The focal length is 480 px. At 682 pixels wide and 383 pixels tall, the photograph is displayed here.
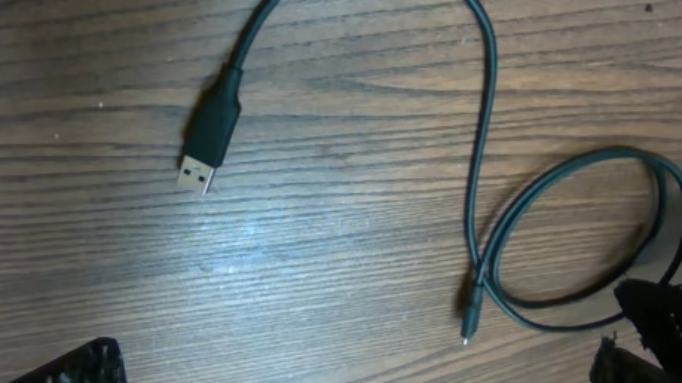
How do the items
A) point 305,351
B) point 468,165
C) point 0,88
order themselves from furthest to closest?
point 305,351 → point 468,165 → point 0,88

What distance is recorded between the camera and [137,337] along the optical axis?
8.92 inches

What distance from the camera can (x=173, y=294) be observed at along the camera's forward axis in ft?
0.718

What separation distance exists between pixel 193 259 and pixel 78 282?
4.8 centimetres

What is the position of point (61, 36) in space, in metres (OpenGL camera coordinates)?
(-0.090, 0.050, -0.159)

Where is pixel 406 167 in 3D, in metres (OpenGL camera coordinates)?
(0.029, 0.011, -0.211)

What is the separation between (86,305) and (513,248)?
8.07 inches

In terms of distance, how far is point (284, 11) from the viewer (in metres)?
0.169

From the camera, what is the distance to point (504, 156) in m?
0.219

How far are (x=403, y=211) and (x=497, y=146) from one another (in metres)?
0.052

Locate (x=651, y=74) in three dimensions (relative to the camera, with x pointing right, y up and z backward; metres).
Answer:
(0.143, 0.054, -0.214)

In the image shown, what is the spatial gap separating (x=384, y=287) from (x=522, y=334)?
10.7 cm

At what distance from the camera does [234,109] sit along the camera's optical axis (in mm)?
179

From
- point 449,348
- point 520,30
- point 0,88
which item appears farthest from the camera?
point 449,348

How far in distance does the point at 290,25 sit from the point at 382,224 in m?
0.098

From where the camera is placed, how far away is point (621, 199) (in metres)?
0.249

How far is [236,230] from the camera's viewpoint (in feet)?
0.686

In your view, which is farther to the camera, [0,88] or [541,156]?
[541,156]

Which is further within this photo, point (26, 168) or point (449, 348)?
point (449, 348)

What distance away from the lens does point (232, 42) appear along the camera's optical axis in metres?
0.171

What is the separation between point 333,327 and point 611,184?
162mm

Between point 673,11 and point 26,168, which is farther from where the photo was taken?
point 673,11

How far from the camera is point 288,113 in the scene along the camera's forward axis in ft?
0.616
